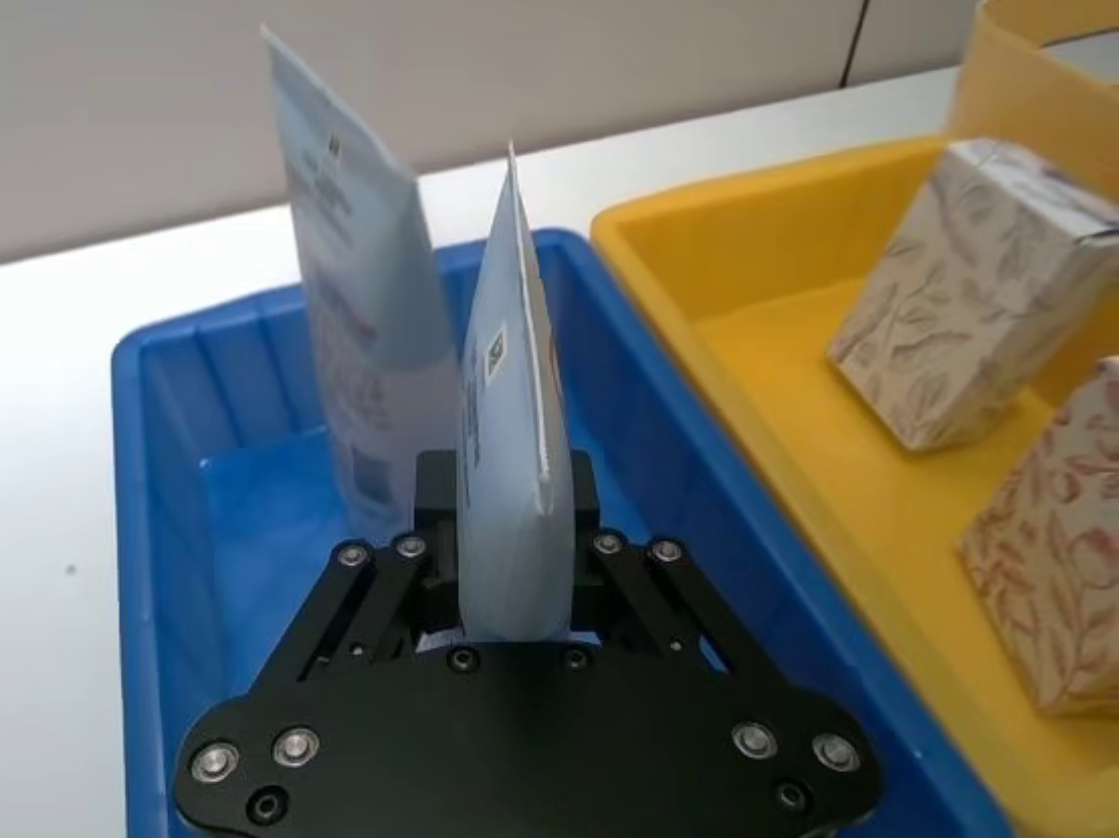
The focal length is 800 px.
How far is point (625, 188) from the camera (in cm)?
42.9
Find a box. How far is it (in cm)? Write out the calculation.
Pixel: (1002, 255)
Edge pixels: (891, 426), (1056, 170)
Span in the image = √((1056 − 891)² + (426 − 170)²) = 305 px
True span ≈ 10.4 cm
Distance = focal length × true span ÷ span in the image = 800 × 10.4 ÷ 305 = 27.3 cm
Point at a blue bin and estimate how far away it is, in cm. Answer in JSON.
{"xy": [229, 517], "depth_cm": 30.0}
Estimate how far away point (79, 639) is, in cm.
26.8
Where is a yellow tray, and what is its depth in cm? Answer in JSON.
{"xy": [746, 269], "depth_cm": 33.9}
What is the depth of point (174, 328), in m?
0.274
